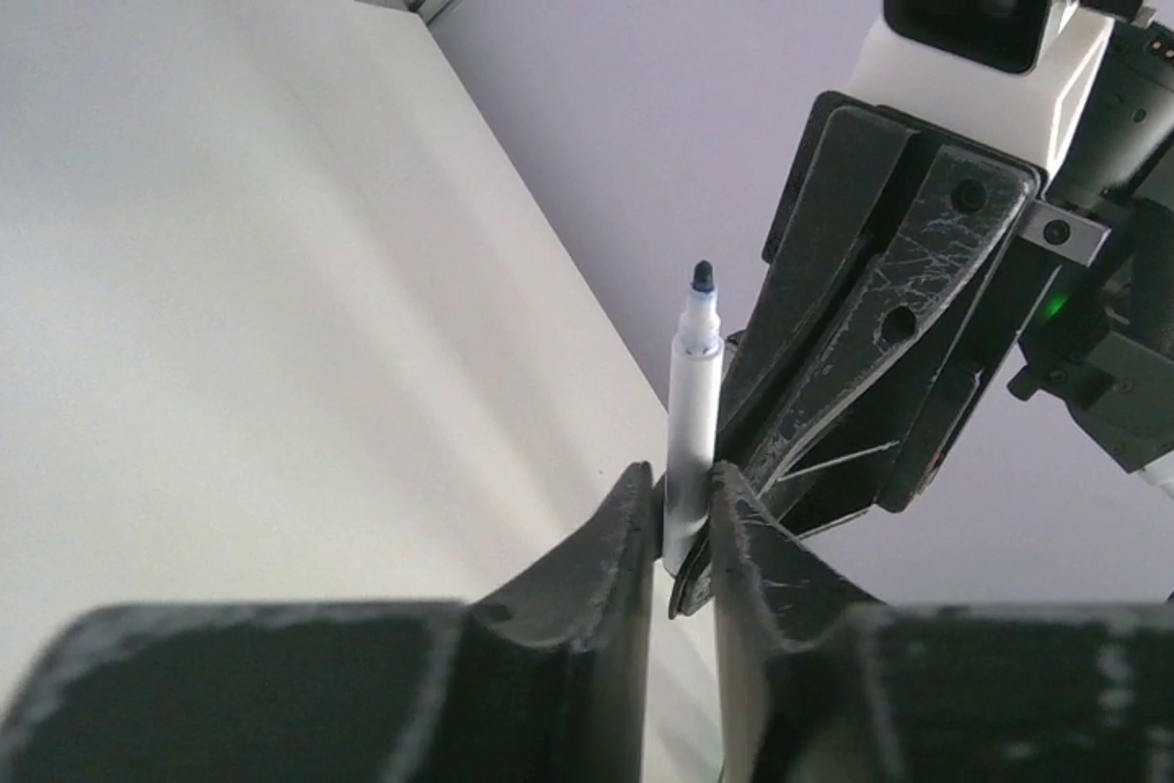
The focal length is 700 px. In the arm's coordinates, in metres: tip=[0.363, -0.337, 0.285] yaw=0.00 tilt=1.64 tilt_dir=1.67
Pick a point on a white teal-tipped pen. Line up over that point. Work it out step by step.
White teal-tipped pen: at (698, 346)
Spot straight below the gripper: (113, 760)
Offset right in the picture ≈ -0.030 m (measured in the arm's xy plane; from this camera angle, the point appears right of the landing spot)
Offset up in the picture ≈ -0.005 m (measured in the arm's xy plane; from this camera angle, the point appears above the landing spot)
Picture right, in the arm's axes = (cos(yaw), sin(yaw)) = (cos(0.00), sin(0.00)) = (1.000, 0.000)
Picture up, in the arm's axes = (-sin(yaw), cos(yaw)) = (0.000, 1.000)
Move = offset right × picture right + offset up × picture up = -0.030 × (1.000, 0.000) + (-0.005) × (0.000, 1.000) = (-0.030, -0.005) m
Target = tip + move = (0.363, -0.337) + (-0.030, -0.005) = (0.333, -0.342) m
Length of the move = √((-0.030)² + (-0.005)²) = 0.030 m
Lined up to begin with (within 0.02 m)? 0.030 ≥ 0.02, so no
